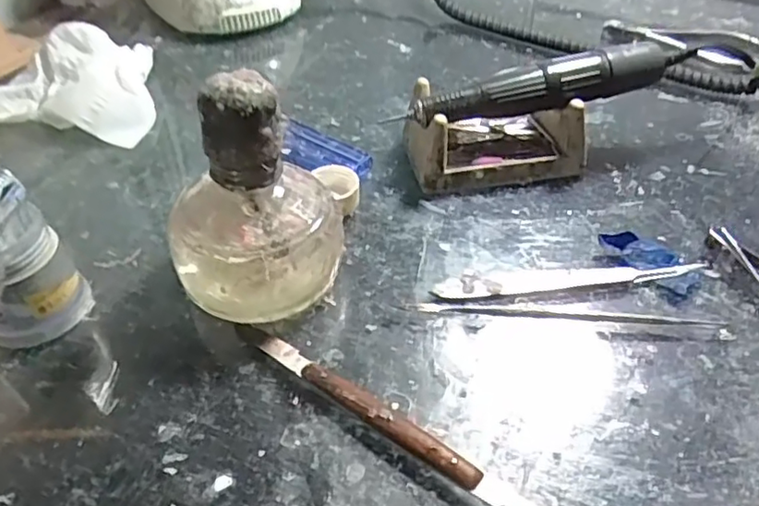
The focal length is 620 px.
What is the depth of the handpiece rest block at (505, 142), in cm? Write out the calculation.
Edges: (407, 157), (586, 138)
Actual size across the view ≈ 10.6 cm
Apparent size = √((586 - 407)² + (157 - 138)²) = 180 px
Distance from the camera = focal length × actual size / apparent size = 620 × 10.6 / 180 = 36.5 cm
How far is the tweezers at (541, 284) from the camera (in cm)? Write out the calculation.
Edges: (408, 304), (724, 326)
Actual size across the view ≈ 15.3 cm
Apparent size = √((724 - 408)² + (326 - 304)²) = 317 px
Distance from the camera = focal length × actual size / apparent size = 620 × 15.3 / 317 = 29.9 cm
